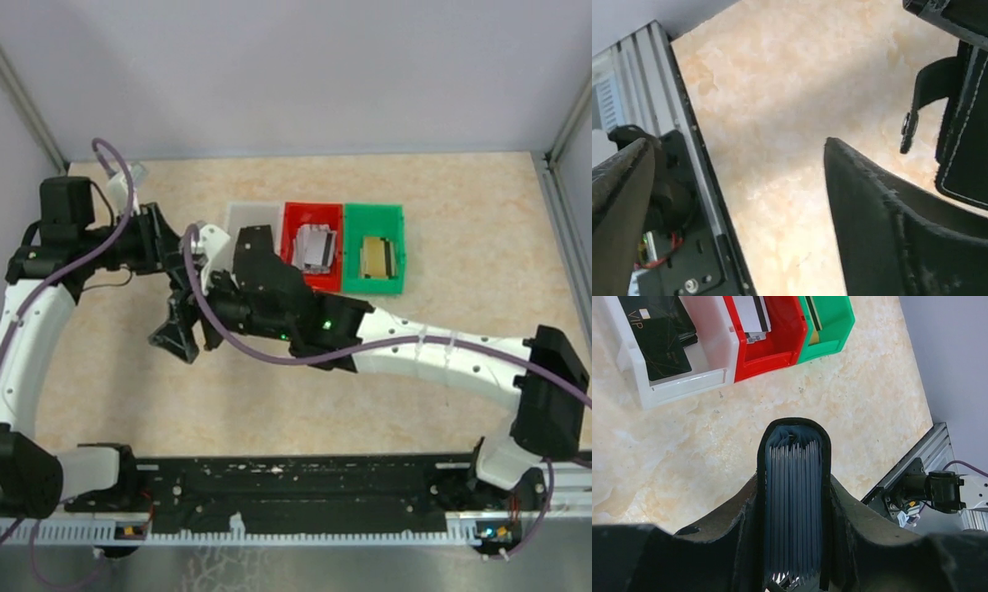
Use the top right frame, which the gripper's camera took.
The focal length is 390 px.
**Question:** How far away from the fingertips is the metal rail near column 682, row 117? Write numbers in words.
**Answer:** Thirty-nine centimetres

